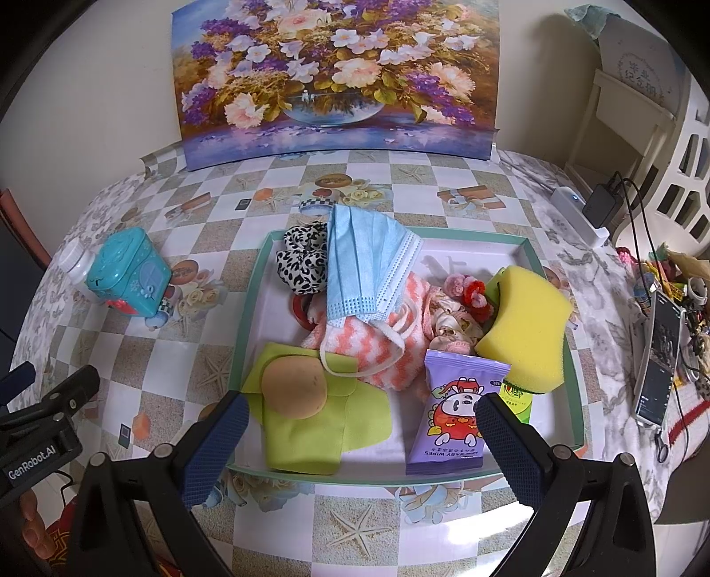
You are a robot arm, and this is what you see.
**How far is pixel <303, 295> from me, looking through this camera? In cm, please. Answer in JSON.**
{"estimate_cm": 24.2}

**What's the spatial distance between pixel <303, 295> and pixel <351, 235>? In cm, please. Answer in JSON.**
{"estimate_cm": 7.9}

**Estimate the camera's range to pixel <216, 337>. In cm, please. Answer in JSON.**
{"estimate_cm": 24.5}

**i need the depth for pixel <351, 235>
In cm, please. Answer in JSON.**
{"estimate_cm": 19.2}

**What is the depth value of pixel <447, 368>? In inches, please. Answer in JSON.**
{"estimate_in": 6.7}

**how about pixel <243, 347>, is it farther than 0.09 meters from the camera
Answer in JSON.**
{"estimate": true}

